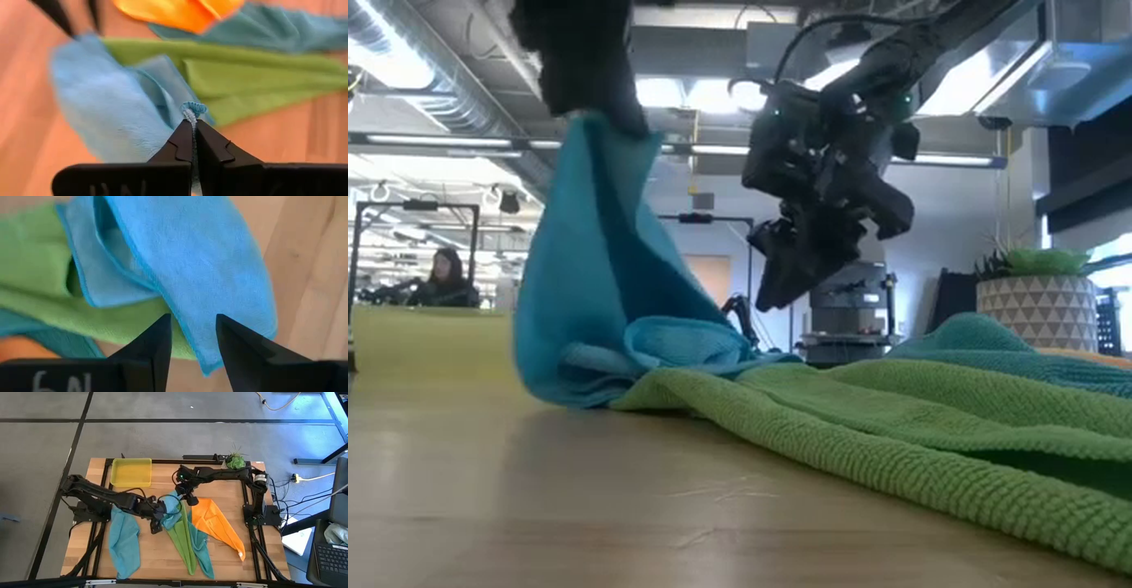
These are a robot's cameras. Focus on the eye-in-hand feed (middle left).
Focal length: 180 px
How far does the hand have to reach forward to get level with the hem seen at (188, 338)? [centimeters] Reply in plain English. The along-axis distance from the fingertips to the hem seen at (188, 338) works out to 3.5 centimetres.
